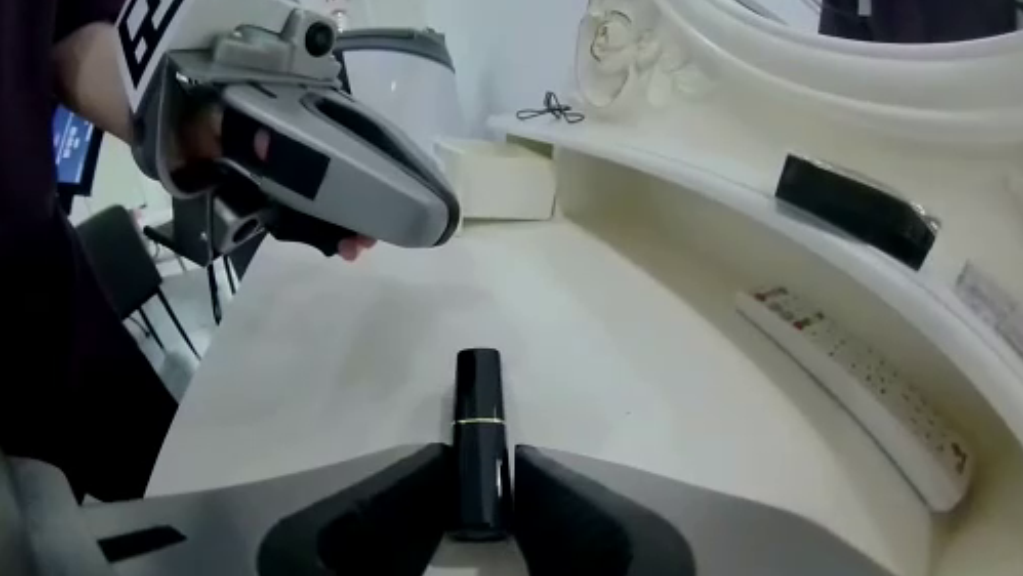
Could you tell me the width of the slim black tube?
A. 3 centimeters
B. 2 centimeters
B
